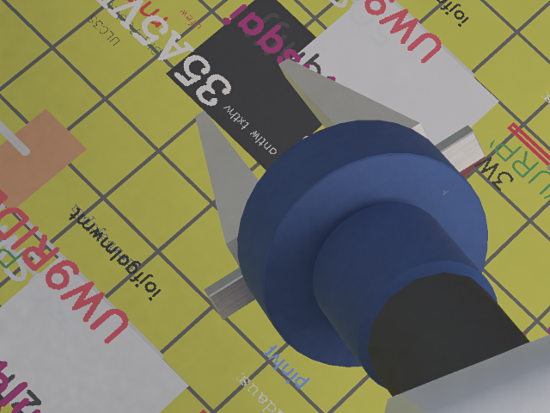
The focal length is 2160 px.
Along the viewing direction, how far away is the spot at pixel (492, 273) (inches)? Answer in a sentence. The spot at pixel (492, 273) sits about 39.6 inches away.
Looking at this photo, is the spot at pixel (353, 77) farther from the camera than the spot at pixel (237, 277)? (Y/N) Y
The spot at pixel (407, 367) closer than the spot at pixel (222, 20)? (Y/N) Y
